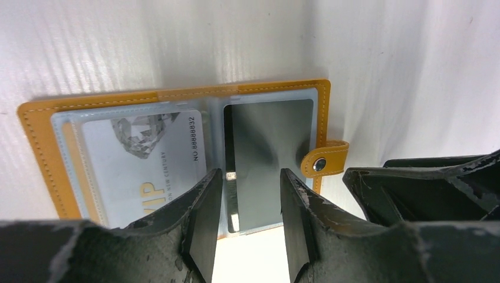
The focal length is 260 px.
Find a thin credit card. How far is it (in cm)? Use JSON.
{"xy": [144, 150], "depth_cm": 13.6}
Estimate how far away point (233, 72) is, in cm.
13.7
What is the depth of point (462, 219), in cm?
10.9
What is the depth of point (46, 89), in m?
0.11
